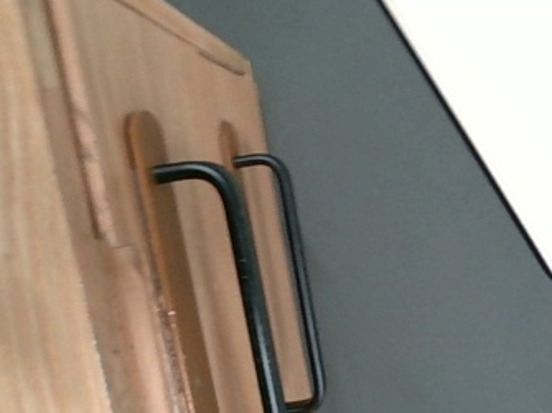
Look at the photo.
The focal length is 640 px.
What's the depth of the surface at [18, 101] in this frame, in centimeters?
=> ~19.4 centimetres.
How much distance separates the camera from the surface at [318, 232], in centimeters?
=> ~52.6 centimetres.
Estimate how far from the lens the surface at [266, 374] is. Report lengths in centimeters.
=> ~24.5 centimetres.
How far does the camera sit from the surface at [350, 306], in centimeters?
=> ~52.7 centimetres.
What's farther from the viewpoint: the surface at [241, 351] or the surface at [167, 214]?
=> The surface at [241, 351].
More than 70 centimetres between the camera and the surface at [536, 303]?
=> No.
